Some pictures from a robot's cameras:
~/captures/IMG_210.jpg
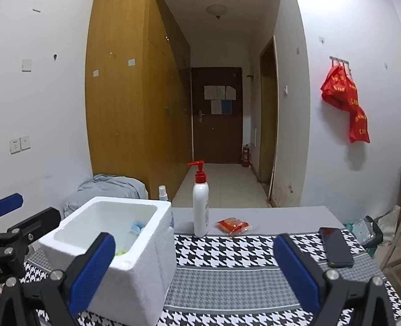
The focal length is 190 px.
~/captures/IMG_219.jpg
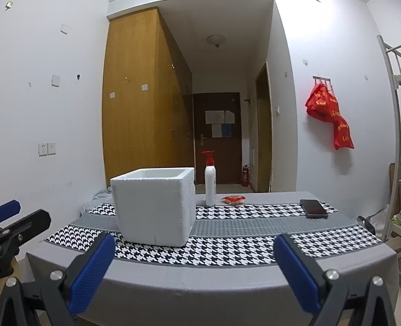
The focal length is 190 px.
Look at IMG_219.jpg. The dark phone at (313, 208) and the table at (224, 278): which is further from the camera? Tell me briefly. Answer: Probably the dark phone.
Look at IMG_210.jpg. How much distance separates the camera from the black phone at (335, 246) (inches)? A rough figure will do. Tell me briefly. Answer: That's 15 inches.
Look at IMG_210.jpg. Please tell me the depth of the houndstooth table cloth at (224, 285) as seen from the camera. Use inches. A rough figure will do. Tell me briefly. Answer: Depth: 13 inches.
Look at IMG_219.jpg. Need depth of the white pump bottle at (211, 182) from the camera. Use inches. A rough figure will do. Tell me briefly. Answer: I'd estimate 27 inches.
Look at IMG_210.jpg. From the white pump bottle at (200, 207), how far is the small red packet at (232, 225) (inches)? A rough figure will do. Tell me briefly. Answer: roughly 4 inches
